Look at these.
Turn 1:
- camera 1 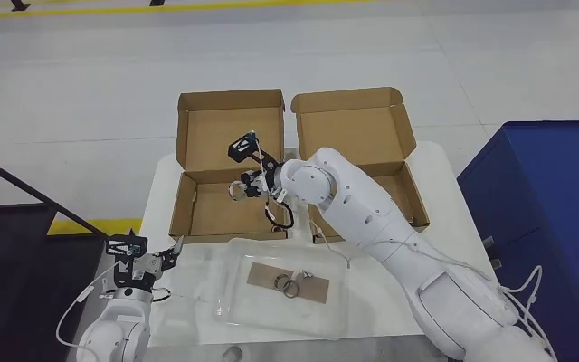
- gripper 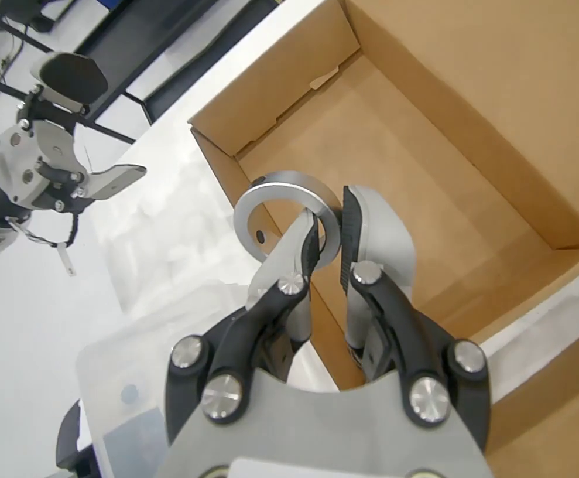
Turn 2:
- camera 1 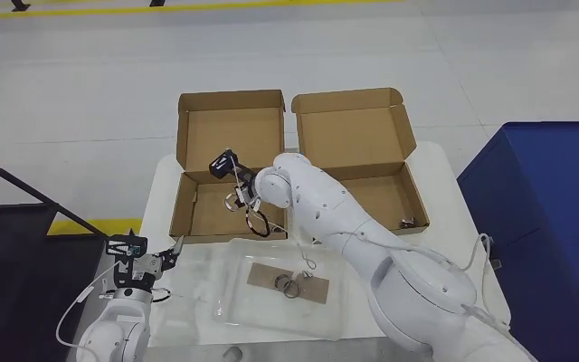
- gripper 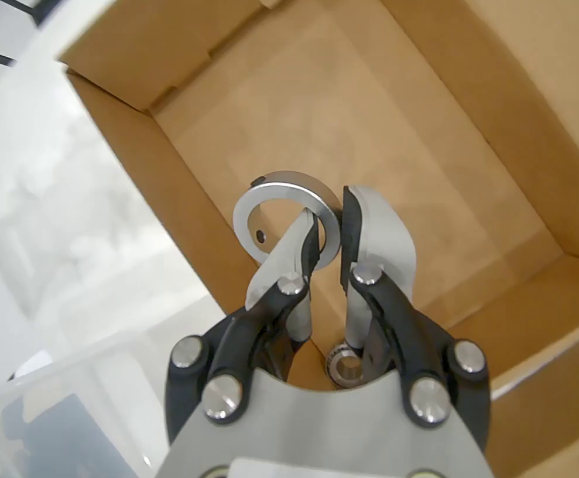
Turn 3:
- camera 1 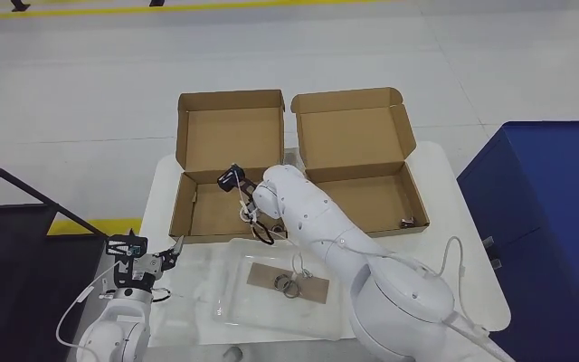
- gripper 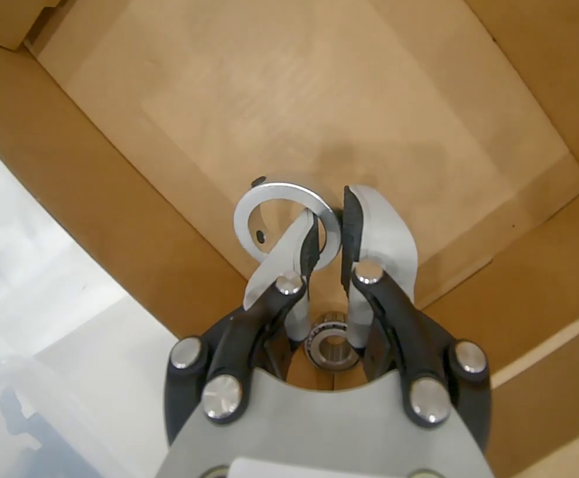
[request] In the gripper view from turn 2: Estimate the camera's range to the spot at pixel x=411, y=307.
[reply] about 79mm
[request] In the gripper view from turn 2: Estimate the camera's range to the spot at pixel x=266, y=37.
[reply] about 206mm
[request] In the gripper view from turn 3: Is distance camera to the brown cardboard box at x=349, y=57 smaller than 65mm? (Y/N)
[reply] N
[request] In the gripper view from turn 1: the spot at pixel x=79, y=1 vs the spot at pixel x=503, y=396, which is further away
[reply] the spot at pixel x=79, y=1
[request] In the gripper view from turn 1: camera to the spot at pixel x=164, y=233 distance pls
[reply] about 399mm
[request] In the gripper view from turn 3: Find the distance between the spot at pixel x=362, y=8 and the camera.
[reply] about 128mm
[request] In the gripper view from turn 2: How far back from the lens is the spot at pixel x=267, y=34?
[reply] about 205mm
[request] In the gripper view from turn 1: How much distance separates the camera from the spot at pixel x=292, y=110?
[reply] about 329mm
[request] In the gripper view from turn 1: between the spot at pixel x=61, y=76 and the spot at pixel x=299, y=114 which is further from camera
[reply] the spot at pixel x=299, y=114
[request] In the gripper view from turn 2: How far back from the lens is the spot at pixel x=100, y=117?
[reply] about 189mm
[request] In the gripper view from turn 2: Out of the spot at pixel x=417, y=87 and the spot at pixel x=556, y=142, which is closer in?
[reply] the spot at pixel x=556, y=142
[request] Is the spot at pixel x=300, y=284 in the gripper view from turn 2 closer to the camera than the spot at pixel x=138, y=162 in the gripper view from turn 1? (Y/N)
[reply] Y
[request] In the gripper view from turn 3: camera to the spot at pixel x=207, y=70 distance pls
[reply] about 154mm
